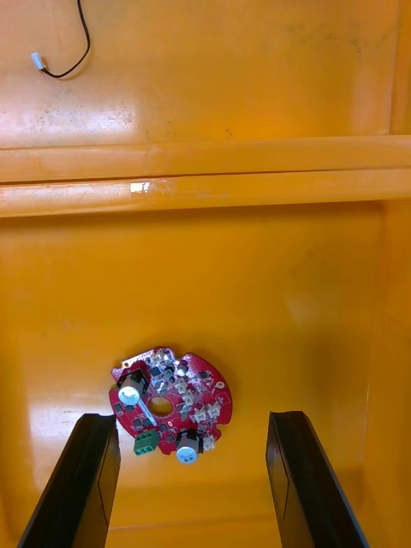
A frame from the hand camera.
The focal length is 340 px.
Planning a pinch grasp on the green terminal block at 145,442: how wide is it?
That'd be about 1.9 cm.
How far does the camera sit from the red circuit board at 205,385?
Its depth is about 24.0 cm.
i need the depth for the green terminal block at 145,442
Maybe 24.8 cm.
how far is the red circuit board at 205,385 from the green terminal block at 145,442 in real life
Around 6.4 cm.
